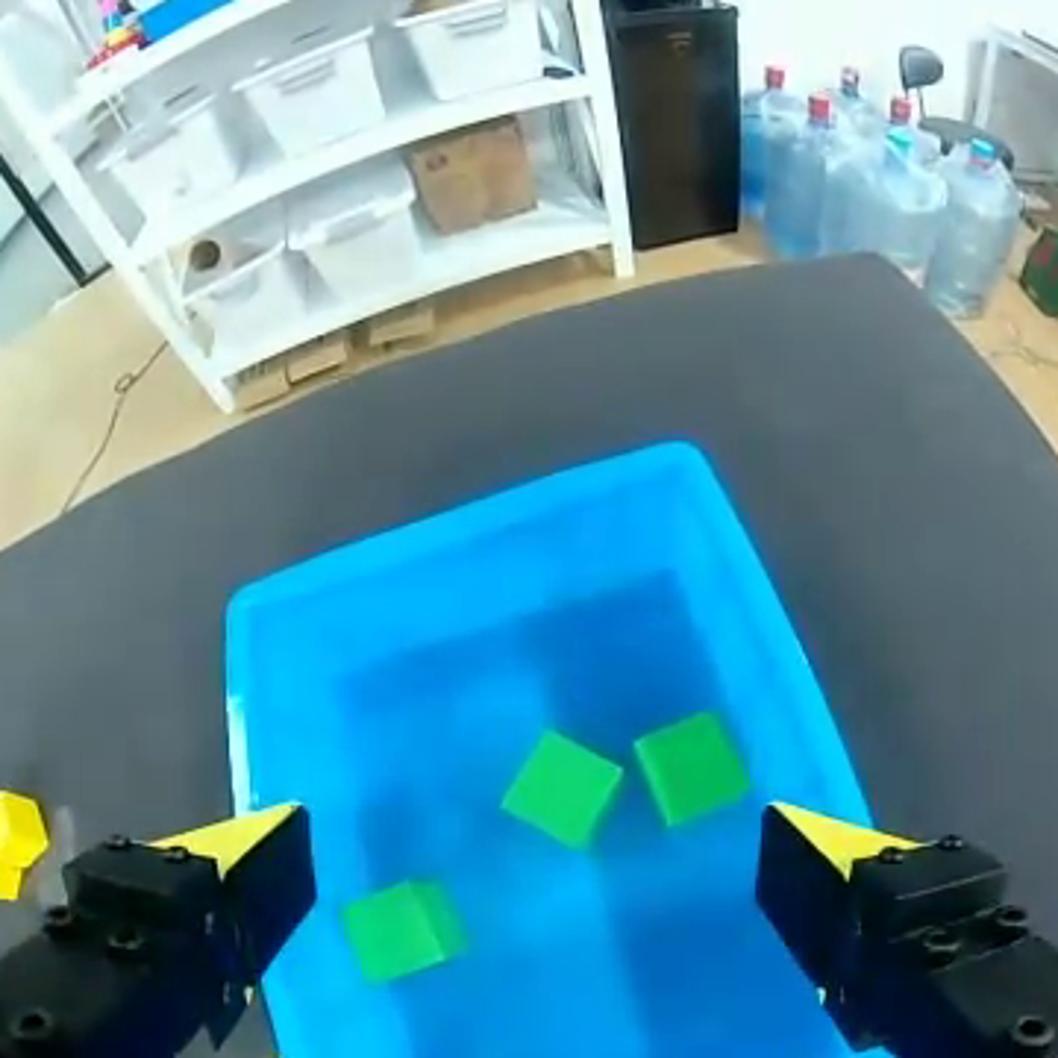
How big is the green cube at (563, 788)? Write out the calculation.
Actual size ≈ 2.9 cm
Opposite edges: (541, 830), (584, 750)
Size in the image = √((584 − 541)² + (830 − 750)²) = 91 px
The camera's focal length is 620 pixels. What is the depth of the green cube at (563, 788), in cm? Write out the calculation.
Distance from the camera = focal length × actual size ÷ size in the image = 620 × 2.9 ÷ 91 = 19.8 cm
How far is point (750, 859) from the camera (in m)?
0.20
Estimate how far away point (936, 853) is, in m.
0.07
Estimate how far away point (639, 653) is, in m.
0.23
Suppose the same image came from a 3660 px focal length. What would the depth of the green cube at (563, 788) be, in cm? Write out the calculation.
Distance from the camera = focal length × actual size ÷ size in the image = 3660 × 2.9 ÷ 91 = 116.6 cm
